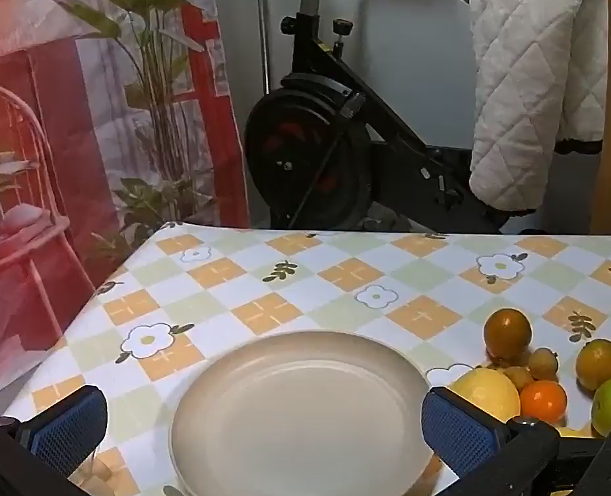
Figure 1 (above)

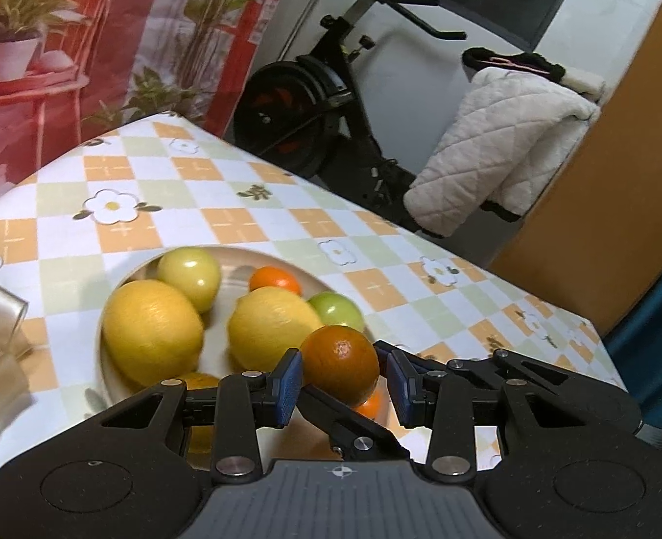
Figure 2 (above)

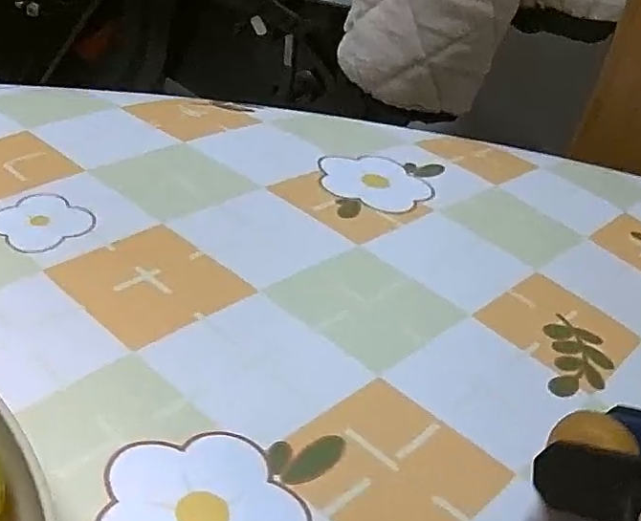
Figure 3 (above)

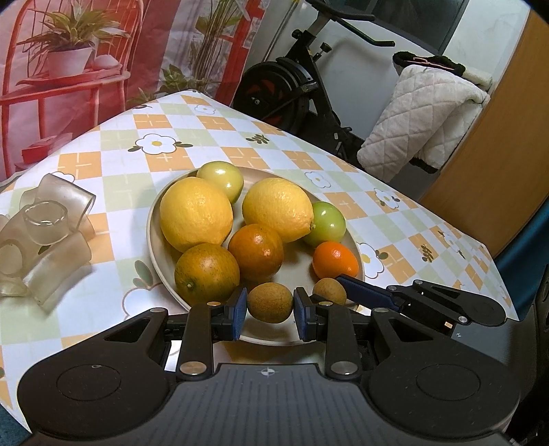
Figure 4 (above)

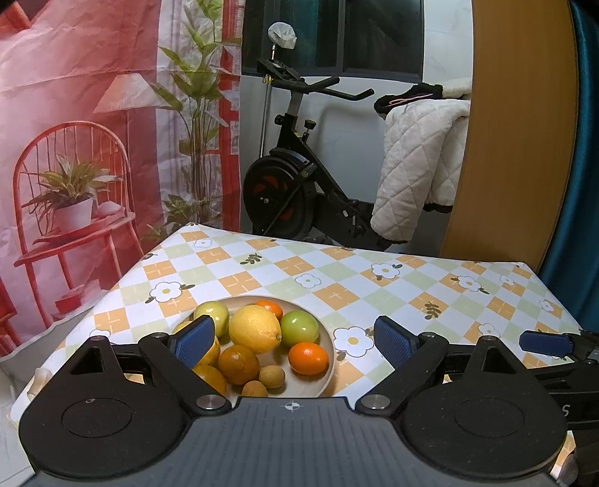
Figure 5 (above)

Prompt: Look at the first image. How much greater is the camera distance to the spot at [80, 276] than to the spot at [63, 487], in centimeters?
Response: 90.8

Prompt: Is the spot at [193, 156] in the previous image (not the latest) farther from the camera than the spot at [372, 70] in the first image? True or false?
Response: false

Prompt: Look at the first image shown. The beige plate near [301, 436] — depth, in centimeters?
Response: 34.8

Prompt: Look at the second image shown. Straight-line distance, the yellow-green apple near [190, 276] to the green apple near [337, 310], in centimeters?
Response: 10.2

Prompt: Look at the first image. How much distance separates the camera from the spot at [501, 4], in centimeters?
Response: 82.9

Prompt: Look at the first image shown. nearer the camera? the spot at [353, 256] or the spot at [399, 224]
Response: spot at [353, 256]

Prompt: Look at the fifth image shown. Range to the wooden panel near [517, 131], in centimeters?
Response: 47.5

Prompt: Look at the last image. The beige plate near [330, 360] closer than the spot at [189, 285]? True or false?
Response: true

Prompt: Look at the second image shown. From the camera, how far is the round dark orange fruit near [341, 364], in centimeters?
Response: 15.8

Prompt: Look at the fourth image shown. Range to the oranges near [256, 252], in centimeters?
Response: 18.0

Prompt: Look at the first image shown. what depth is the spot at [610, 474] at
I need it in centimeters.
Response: 6.6

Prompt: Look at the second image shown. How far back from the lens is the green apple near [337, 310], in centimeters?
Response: 25.4

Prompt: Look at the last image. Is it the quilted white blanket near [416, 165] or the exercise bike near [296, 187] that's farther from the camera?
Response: exercise bike

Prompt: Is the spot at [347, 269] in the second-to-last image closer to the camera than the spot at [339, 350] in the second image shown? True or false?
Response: false

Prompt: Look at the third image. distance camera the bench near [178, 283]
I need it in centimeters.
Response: 25.3

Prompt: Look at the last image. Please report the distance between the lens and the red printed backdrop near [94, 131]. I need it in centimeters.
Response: 61.9

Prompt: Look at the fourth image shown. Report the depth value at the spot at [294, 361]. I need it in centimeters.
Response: 17.2

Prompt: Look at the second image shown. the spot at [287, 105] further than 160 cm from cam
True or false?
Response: false

